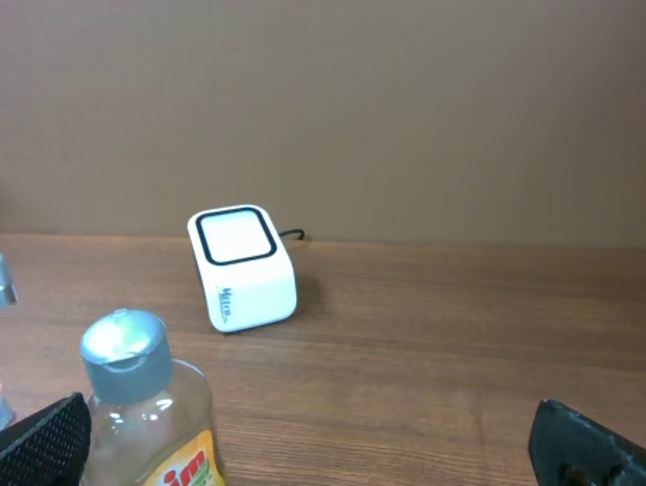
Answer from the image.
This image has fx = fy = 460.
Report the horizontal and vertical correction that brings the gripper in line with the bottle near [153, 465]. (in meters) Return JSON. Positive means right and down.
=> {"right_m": -0.062, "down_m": 0.080}
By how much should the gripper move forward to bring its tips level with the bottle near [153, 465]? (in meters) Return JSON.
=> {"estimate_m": 0.057}
